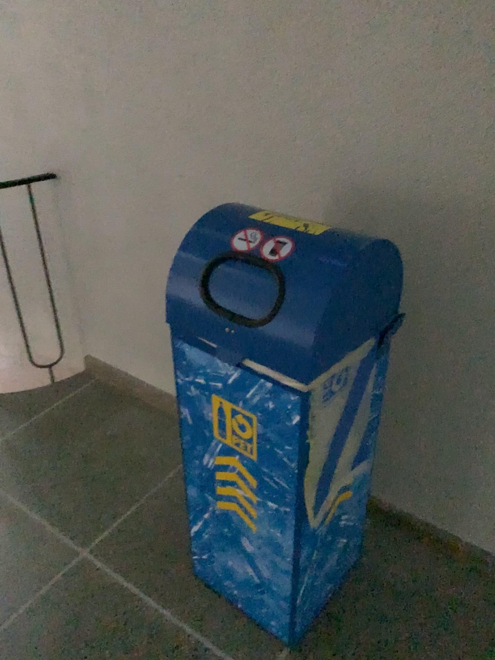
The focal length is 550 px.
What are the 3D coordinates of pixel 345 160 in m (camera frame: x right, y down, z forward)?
(0.25, -0.41, 1.39)

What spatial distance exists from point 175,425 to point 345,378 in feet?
3.99

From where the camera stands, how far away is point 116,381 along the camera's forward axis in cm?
247

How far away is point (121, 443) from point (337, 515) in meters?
1.02

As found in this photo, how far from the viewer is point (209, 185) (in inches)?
66.8

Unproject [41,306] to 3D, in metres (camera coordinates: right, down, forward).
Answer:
(-1.00, -0.08, 2.68)

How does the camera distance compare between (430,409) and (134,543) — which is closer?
(430,409)

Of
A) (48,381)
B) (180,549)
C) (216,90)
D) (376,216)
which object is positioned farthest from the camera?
(48,381)

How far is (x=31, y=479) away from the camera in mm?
1979

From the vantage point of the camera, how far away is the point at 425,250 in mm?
1363

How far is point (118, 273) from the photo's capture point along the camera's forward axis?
7.11 feet

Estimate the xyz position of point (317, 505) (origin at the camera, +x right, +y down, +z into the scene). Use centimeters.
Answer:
(17, 43, 129)

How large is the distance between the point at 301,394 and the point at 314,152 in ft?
2.32

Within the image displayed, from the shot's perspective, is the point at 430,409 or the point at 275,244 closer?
the point at 275,244

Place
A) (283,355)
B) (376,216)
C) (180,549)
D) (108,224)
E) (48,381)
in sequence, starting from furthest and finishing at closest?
1. (48,381)
2. (108,224)
3. (180,549)
4. (376,216)
5. (283,355)

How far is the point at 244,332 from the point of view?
107 cm

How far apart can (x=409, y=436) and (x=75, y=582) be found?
1.09m

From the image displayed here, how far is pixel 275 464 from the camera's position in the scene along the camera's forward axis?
1171mm

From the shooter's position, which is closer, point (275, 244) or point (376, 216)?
point (275, 244)

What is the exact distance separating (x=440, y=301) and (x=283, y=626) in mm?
930

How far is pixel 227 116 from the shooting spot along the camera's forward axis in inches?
60.8

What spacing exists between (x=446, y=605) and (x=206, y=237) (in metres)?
1.25

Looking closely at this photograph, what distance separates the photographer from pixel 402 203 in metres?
1.35
